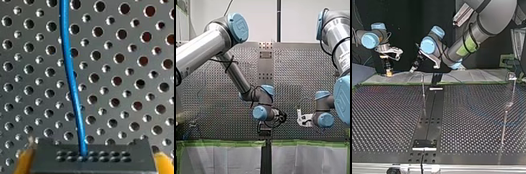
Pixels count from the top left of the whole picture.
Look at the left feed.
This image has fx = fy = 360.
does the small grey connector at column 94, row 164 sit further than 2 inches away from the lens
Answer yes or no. Yes
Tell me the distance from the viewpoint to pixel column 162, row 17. That's 11.2 inches.
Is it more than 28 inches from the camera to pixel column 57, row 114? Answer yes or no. No
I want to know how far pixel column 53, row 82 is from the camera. About 12.6 inches.
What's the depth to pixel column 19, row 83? Depth: 12.9 inches.
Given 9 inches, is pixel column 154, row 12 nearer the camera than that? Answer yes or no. No
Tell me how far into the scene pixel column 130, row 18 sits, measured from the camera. Pixel column 130, row 18 sits about 11.4 inches away.
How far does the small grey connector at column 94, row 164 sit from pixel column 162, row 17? Around 7.8 inches, point to point.
